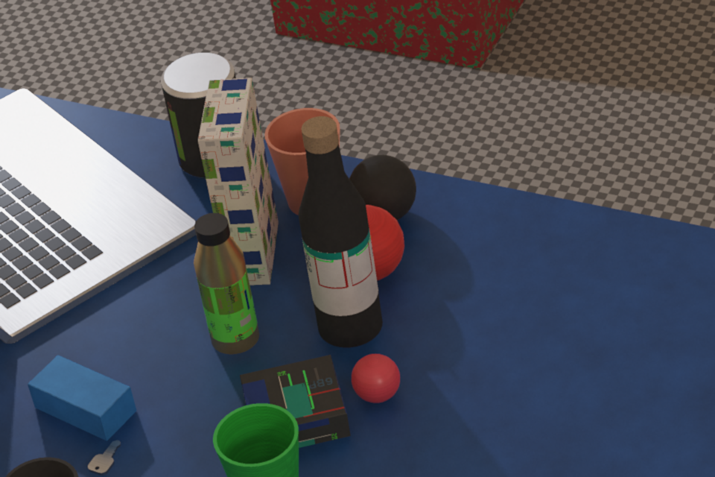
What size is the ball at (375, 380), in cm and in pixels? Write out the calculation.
Actual size ≈ 4.2 cm
Endpoints: (375, 354), (375, 402)
Apparent size = 402 - 354 = 48 px
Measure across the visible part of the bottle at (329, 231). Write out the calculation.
Actual size ≈ 5.9 cm
Endpoints: (301, 236), (368, 226)
Apparent size = √((368 - 301)² + (236 - 226)²) = 68 px
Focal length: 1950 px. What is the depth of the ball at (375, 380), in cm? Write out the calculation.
Depth = focal length × actual size / apparent size = 1950 × 4.2 / 48 = 170.6 cm
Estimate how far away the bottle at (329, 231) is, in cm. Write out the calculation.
Depth = focal length × actual size / apparent size = 1950 × 5.9 / 68 = 169.2 cm
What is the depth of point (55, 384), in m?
1.739
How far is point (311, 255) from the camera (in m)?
1.716
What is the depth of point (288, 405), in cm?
168.9
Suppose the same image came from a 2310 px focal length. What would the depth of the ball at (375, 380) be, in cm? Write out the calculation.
Depth = focal length × actual size / apparent size = 2310 × 4.2 / 48 = 202.1 cm
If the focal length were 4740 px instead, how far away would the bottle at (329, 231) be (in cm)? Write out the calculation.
Depth = focal length × actual size / apparent size = 4740 × 5.9 / 68 = 411.3 cm
